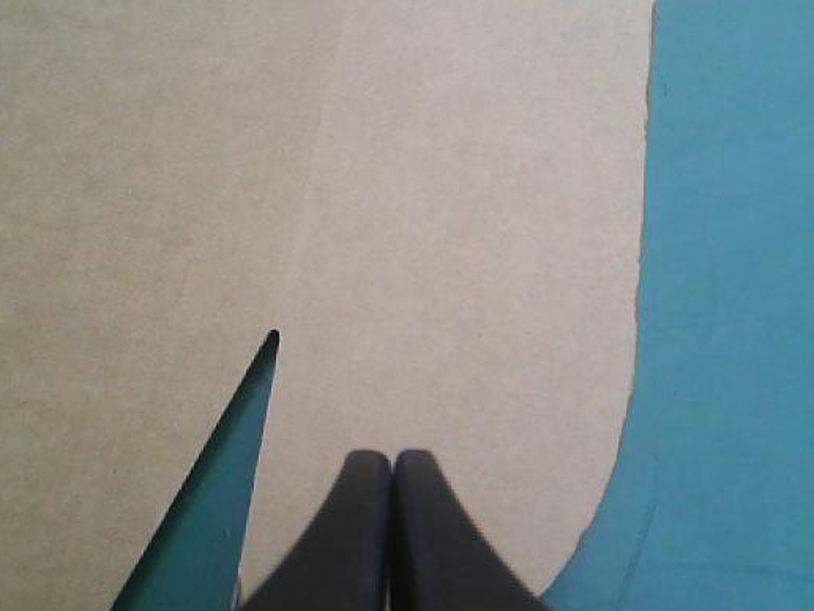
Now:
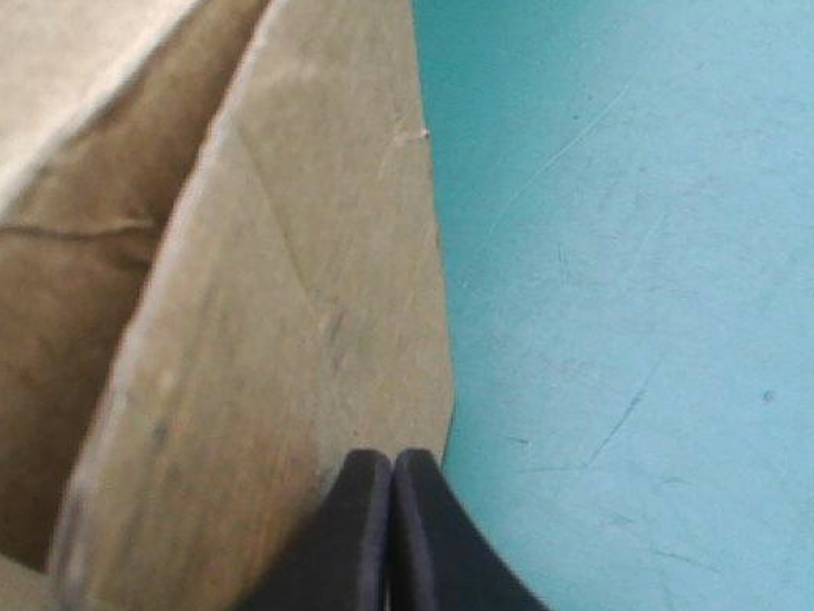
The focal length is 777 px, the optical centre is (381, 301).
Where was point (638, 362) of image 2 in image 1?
out of view
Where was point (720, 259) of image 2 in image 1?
out of view
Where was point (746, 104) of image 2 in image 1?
out of view
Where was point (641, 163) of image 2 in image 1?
out of view
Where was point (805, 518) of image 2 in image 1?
out of view
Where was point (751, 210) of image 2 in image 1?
out of view
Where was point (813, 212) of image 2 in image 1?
out of view
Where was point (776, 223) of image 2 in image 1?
out of view
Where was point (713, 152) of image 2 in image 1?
out of view
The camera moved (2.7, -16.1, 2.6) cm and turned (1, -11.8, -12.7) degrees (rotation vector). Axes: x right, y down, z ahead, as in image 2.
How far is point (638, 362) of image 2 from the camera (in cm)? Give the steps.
Match in image 1: out of view, so can't triangulate
Estimated depth ≈ 24.6 cm
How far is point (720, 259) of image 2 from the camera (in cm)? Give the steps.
Match in image 1: out of view, so can't triangulate
Estimated depth ≈ 25.4 cm
